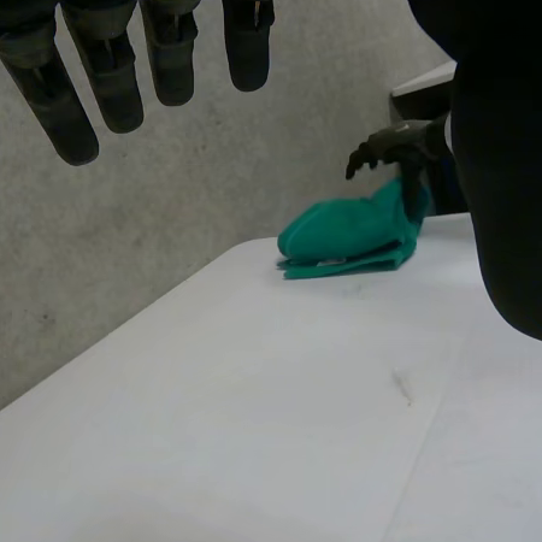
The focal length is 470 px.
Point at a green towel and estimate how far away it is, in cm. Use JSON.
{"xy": [341, 236], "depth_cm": 65.2}
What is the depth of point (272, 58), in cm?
113.4
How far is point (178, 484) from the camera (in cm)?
37.3
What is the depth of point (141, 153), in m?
0.824
